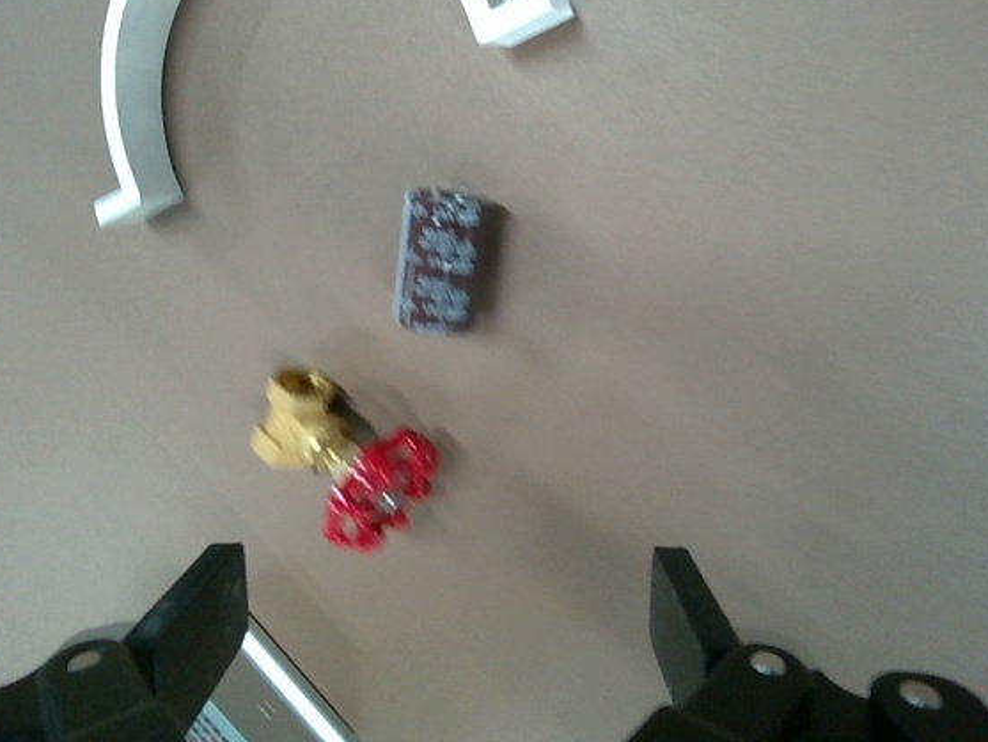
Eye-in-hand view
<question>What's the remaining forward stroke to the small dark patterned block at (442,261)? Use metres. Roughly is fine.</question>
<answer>Counting only the direction the gripper points, the small dark patterned block at (442,261) is ahead of the jaw tips by 0.07 m.</answer>
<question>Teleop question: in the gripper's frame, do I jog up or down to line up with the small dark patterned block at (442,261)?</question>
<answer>In the end effector's frame, the vertical direction toward the small dark patterned block at (442,261) is up.</answer>
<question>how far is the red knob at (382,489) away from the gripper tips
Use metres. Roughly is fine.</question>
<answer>The separation between the fingertips and the red knob at (382,489) measures 0.08 m.</answer>
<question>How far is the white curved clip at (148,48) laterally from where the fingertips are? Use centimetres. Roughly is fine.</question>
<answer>The lateral move that lines the hand up with the white curved clip at (148,48) is 12 cm left.</answer>
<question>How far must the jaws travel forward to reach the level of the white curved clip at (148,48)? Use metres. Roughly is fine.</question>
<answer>The forward offset of the white curved clip at (148,48) from the gripper's fingertips along the gripper's axis is 0.11 m.</answer>
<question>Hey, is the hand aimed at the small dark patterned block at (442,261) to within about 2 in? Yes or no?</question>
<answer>No</answer>
